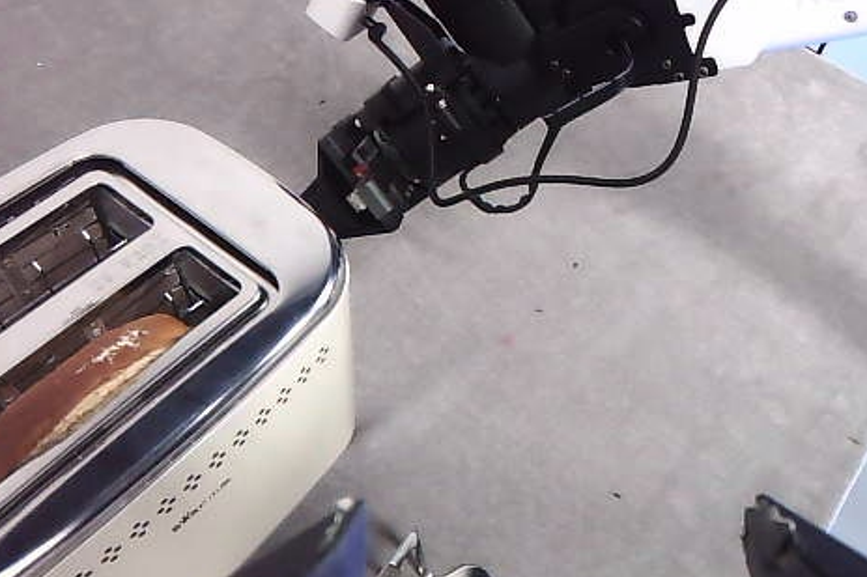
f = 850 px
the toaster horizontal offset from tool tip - 0.191 metres left
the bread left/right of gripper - Left
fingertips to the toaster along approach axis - 0.272 metres
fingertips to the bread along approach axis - 0.181 metres
